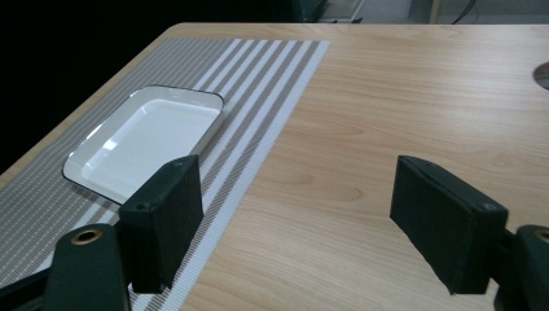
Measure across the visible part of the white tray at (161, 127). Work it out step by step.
Physical size: about 15.7 cm
Opposite edges: (93, 190), (199, 92)
Apparent size = sqrt((199 - 93)^2 + (190 - 92)^2) = 144 px
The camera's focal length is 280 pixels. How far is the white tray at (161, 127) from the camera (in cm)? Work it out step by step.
Depth = focal length * physical size / apparent size = 280 * 15.7 / 144 = 30.5 cm
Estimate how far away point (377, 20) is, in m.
1.30
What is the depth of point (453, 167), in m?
0.21
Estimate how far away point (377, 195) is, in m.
0.21
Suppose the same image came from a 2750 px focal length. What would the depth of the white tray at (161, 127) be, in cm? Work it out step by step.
Depth = focal length * physical size / apparent size = 2750 * 15.7 / 144 = 299.8 cm
